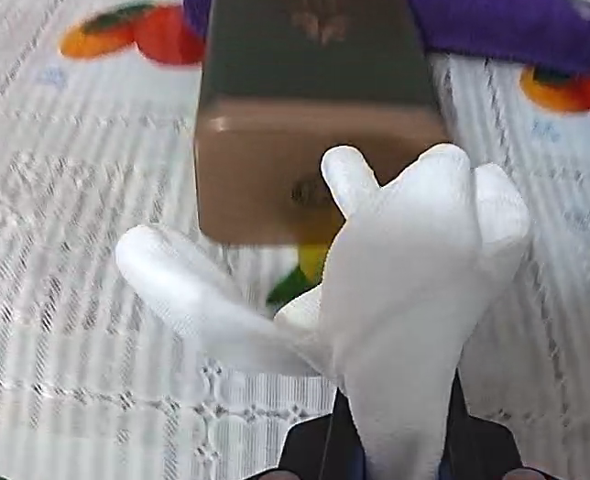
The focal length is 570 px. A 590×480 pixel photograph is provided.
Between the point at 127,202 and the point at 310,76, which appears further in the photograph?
the point at 127,202

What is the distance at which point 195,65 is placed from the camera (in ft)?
0.855

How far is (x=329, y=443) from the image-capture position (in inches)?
3.65

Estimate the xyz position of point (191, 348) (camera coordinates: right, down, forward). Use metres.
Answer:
(-0.035, 0.036, 0.184)

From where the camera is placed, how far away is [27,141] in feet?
0.743

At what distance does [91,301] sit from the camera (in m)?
0.189

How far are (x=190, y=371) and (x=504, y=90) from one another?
212 millimetres

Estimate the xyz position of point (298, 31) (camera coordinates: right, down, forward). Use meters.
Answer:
(-0.001, -0.071, 0.184)

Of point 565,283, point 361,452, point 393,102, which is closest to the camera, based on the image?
point 361,452

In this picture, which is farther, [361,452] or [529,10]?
[529,10]

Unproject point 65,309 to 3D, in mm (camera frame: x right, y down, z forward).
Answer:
(-82, 24, 186)

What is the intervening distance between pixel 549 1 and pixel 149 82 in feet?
0.875

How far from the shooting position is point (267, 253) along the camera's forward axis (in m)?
0.208

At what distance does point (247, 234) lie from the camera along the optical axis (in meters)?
0.204

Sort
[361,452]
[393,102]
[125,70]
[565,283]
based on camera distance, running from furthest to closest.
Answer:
[125,70] → [565,283] → [393,102] → [361,452]

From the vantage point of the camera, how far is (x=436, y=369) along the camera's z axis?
0.330 ft

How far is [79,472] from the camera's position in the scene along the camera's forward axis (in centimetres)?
15.7

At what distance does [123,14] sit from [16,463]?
0.227 meters

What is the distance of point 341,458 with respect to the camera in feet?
0.290

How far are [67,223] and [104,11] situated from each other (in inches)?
5.53

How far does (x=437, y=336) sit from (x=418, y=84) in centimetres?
10.0

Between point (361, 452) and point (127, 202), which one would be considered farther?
point (127, 202)

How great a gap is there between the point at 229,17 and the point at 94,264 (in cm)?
10.0
